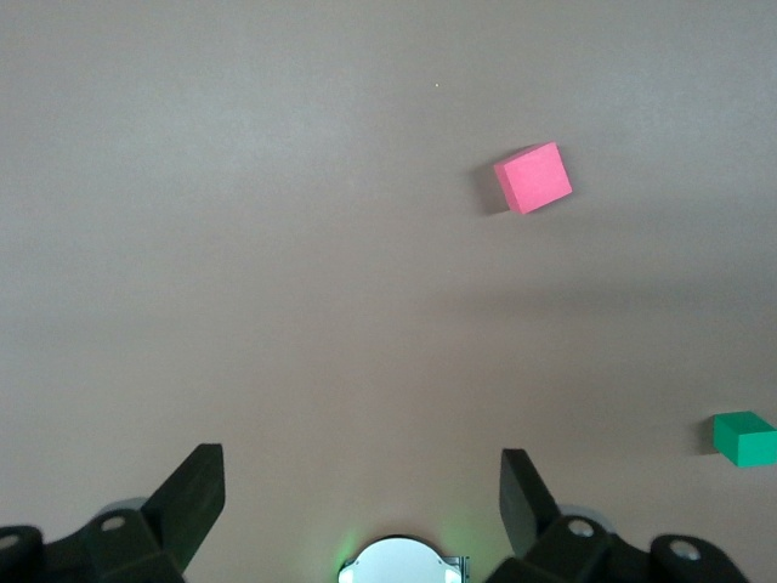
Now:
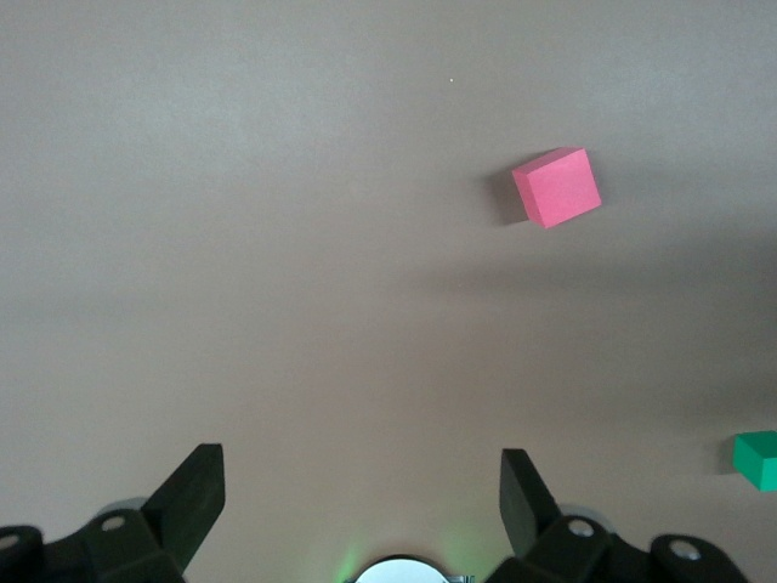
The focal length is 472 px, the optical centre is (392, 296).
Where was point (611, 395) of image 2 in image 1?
[593, 376]
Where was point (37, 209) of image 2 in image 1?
[68, 204]
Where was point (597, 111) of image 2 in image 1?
[569, 111]
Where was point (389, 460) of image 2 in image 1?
[385, 441]
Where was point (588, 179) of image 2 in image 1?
[559, 169]
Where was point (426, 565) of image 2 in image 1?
[423, 544]
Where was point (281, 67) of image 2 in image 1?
[286, 76]
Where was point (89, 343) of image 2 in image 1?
[110, 327]
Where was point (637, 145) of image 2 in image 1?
[607, 141]
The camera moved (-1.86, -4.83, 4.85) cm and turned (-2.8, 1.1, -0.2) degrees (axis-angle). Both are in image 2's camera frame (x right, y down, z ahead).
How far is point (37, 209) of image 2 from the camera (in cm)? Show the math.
Same point in image 1: (68, 204)
Lens distortion: small
Corrected for the turn = (68, 204) rotated by (2.8, -1.1, 0.2) degrees = (51, 177)
Disparity in y = 177 - 209 = -32 px
Pixels from centre = 177 - 296 = -119 px
Depth = (focal length * move down - pixels from centre * move ahead) / disparity = (472 * (-4.83) - (-119) * 4.85) / (-32) = (-2279.76 - (-577.15)) / (-32) = -1702.61 / (-32) = 53.2 cm
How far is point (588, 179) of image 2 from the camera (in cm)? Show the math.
Same point in image 1: (559, 169)
Lens distortion: small
Corrected for the turn = (559, 169) rotated by (2.8, -1.1, 0.2) degrees = (552, 145)
Disparity in x = 552 - 588 = -36 px
Pixels from centre = 552 - 392 = 160 px
Depth = (focal length * move right - pixels from centre * move ahead) / disparity = (472 * (-1.86) - 160 * 4.85) / (-36) = (-877.92 - 776) / (-36) = -1653.92 / (-36) = 45.9 cm
